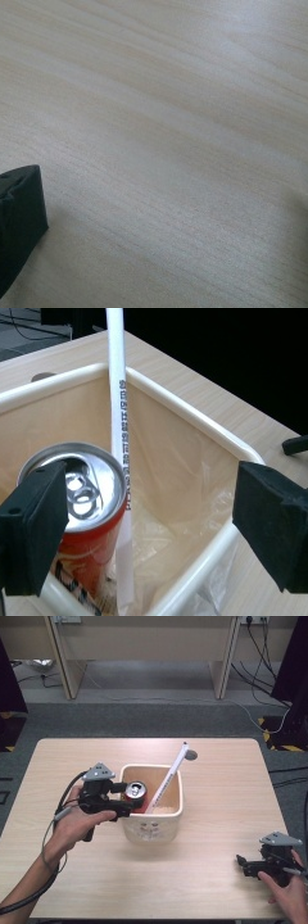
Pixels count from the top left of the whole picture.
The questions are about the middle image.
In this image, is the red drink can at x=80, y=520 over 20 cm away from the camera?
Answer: No
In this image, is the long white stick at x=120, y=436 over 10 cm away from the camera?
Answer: Yes
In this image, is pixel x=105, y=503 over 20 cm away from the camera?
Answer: No
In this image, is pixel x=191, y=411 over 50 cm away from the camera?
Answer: No
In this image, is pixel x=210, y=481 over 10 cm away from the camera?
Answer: Yes
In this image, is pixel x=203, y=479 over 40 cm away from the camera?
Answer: No
